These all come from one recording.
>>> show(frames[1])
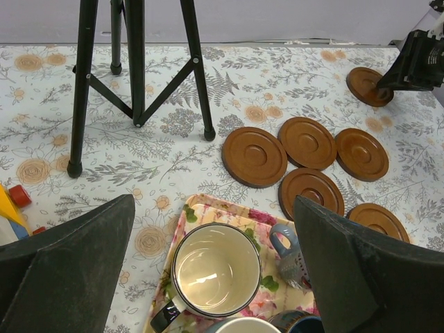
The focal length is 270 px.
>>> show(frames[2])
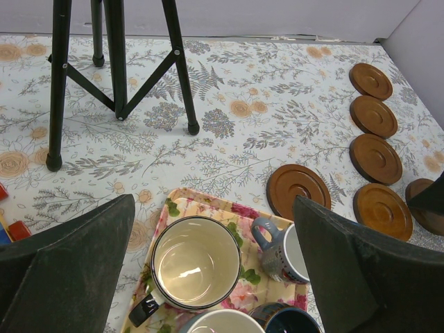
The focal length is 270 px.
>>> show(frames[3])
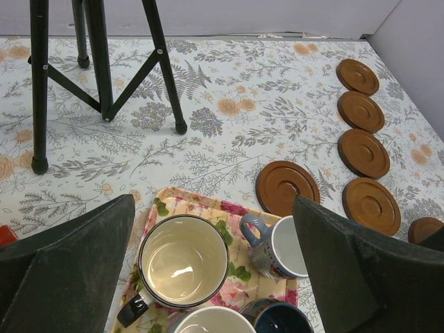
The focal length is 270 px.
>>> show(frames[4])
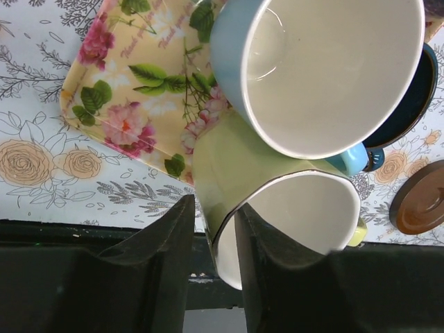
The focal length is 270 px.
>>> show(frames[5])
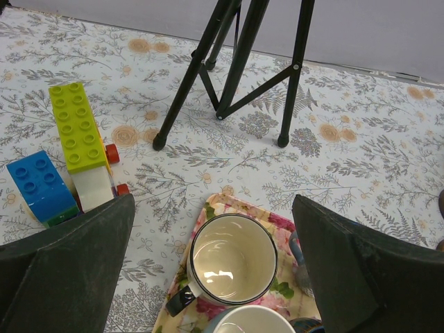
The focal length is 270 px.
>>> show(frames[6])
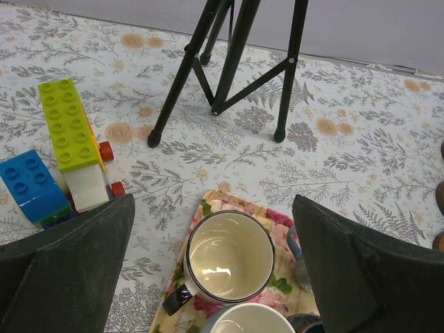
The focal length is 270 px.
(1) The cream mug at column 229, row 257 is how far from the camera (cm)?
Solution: 34.5 centimetres.
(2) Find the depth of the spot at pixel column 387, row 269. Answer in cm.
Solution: 6.9 centimetres.
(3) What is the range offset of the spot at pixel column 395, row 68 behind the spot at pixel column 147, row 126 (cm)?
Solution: 23.1 centimetres.
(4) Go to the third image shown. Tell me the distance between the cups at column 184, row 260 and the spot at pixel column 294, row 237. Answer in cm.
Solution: 13.9 centimetres.
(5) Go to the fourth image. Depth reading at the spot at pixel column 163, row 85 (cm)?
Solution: 19.8 centimetres.
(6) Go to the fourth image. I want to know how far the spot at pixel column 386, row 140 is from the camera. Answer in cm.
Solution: 19.8 centimetres.
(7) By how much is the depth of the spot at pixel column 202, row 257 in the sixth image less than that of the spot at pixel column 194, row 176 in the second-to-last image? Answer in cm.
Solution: 6.2 centimetres.
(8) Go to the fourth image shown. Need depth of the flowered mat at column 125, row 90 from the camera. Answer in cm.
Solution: 19.4 centimetres.
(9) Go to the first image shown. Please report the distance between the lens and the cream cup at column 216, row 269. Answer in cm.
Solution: 34.3 centimetres.
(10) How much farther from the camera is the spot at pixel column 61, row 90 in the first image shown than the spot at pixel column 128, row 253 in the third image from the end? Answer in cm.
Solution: 35.6 centimetres.
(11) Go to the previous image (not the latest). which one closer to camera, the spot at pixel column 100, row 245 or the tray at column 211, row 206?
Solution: The spot at pixel column 100, row 245.
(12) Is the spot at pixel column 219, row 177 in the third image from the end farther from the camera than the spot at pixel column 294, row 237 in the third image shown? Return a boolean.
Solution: False
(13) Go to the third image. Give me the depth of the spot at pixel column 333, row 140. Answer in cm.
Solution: 52.9 centimetres.
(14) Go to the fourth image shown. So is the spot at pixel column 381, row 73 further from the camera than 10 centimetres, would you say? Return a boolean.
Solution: True
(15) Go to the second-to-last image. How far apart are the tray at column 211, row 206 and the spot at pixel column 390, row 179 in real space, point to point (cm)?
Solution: 33.3 centimetres.
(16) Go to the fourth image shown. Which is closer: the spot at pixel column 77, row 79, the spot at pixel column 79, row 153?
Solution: The spot at pixel column 77, row 79.
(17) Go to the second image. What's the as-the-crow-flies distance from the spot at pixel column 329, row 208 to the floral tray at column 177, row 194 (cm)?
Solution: 24.2 centimetres.
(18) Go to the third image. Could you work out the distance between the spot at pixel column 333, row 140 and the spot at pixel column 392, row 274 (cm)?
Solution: 50.4 centimetres.
